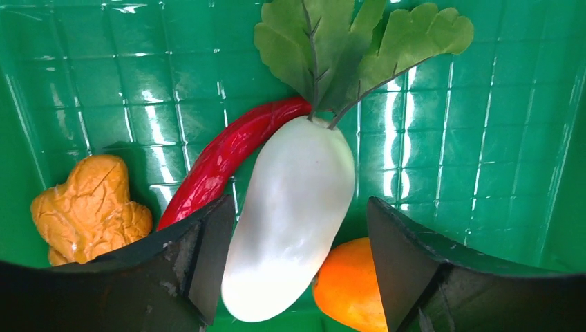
(1) Sweeping the red chili at [227, 155] closer to the orange-green mango: fingers go on which side of the red chili at [227, 155], left or right, in the camera view?
Options: left | right
Solution: left
(2) In this photo, which edge of the red chili at [227, 155] faces toward the orange-green mango: right or left?
Options: right | left
Solution: right
(3) If a horizontal line sweeps down the photo from its top edge, which would it touch first, the red chili at [227, 155] or the white radish?
Options: the red chili | the white radish
Solution: the red chili
